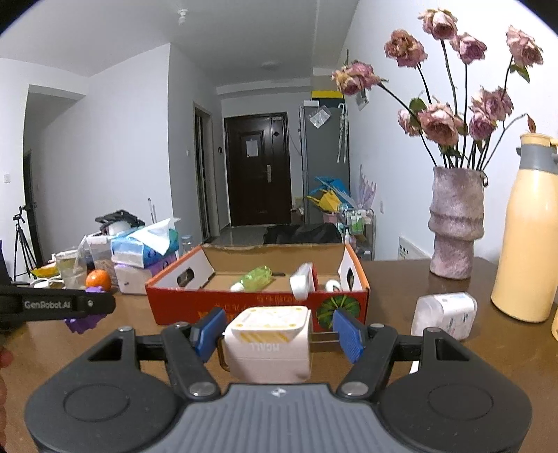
**Question:** Looking at this photo, what's the depth of the spot at 471,131?
**Answer:** approximately 0.35 metres

**Question:** How much is the distance from the spot at 274,88 to the spot at 121,337?
**Answer:** approximately 4.86 metres

**Question:** How far away from the viewer does the spot at 184,179 sit?
**Answer:** approximately 2.99 metres

**Question:** Answer this for the image: the spot at 479,322 closer to the camera than the spot at 244,31? Yes or no?
**Answer:** yes

**Question:** I want to know how far the spot at 274,88 is from the camera.
**Answer:** approximately 3.96 metres

